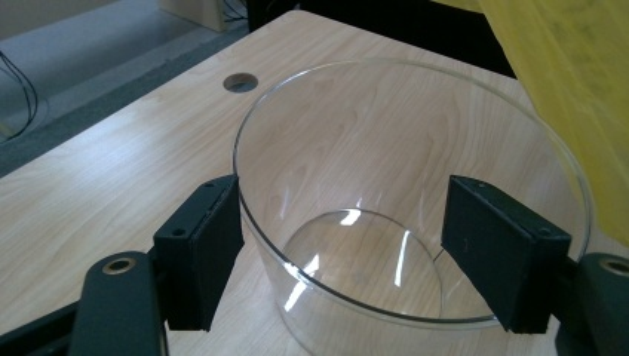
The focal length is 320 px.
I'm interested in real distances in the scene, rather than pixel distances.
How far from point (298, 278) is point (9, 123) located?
1.766 meters

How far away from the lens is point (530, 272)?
6.4cm

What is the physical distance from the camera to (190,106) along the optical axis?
421mm

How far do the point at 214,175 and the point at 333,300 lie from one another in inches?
10.33

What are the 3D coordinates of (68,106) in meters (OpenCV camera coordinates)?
(-1.093, -0.322, 1.421)

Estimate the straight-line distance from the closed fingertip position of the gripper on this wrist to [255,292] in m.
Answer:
0.185

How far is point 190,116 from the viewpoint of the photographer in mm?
406

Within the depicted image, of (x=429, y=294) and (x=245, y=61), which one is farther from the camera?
(x=245, y=61)

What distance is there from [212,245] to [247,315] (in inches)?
7.95

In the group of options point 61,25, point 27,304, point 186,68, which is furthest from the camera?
point 61,25

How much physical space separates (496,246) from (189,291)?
2.75 inches

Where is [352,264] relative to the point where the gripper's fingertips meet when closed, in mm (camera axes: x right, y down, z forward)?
(24, 69, 171)

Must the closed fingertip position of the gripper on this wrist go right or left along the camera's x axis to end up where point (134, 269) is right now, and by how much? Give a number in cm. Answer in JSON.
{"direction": "left", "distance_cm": 4.5}

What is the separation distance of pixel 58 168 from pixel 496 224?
418 mm

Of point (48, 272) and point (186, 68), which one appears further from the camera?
point (186, 68)

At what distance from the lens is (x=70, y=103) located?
1437mm

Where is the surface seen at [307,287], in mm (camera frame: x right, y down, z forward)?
(-2, 39, 116)

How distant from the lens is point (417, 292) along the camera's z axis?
271 mm

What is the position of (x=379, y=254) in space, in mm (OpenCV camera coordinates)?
(59, 69, 292)

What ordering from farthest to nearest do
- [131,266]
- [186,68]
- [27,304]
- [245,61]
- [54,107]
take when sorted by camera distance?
[186,68], [54,107], [245,61], [27,304], [131,266]

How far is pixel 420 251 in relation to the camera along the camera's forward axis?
296 mm

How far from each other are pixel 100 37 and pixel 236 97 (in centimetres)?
189.7

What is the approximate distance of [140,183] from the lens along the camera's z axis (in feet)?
1.100

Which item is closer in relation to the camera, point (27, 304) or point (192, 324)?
point (192, 324)

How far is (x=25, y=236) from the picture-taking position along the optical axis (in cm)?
29.1

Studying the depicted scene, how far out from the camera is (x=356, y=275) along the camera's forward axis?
10.97 inches

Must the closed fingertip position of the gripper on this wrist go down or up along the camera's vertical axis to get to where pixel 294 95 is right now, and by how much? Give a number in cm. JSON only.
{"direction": "up", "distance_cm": 5.6}
